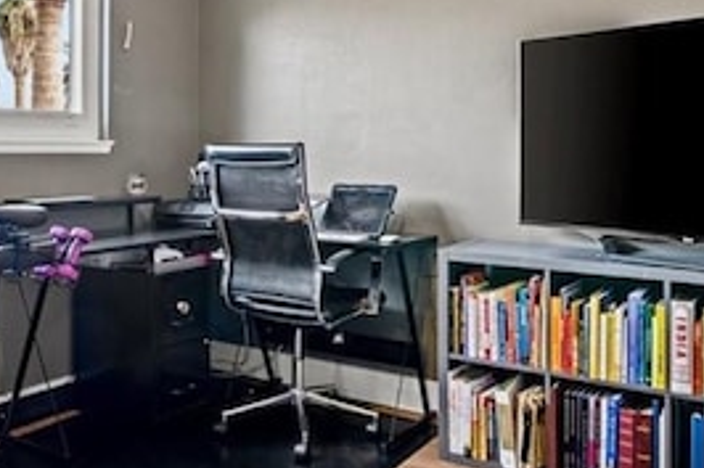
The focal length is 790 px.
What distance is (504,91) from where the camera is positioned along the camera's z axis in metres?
3.23

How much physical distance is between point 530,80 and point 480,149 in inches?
16.4

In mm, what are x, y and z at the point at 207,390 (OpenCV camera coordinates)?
(-639, 663, 3489)

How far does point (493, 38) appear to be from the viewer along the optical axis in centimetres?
322

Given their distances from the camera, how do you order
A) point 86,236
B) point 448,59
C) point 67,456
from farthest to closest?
point 448,59
point 67,456
point 86,236

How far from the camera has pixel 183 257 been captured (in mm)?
3210

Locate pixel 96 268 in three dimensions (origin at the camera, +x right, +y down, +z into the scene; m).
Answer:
(-1.02, 0.13, 3.07)

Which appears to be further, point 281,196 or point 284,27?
point 284,27

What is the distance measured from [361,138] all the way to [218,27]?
1.00 meters

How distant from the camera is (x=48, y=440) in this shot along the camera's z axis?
2.97 meters

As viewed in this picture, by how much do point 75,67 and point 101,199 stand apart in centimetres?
61

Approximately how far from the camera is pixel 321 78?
3.63 metres

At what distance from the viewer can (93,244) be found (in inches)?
120

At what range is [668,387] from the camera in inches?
104

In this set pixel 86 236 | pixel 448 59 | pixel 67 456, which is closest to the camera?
pixel 86 236

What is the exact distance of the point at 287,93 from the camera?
3.72m

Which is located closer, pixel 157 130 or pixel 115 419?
pixel 115 419

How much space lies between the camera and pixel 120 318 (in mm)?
3077

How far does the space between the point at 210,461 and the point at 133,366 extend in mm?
480

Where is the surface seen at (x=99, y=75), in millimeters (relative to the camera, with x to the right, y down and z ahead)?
(-1150, -720, 3405)

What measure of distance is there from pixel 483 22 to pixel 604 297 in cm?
118

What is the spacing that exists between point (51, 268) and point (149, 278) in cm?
70

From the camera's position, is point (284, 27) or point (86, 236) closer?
point (86, 236)
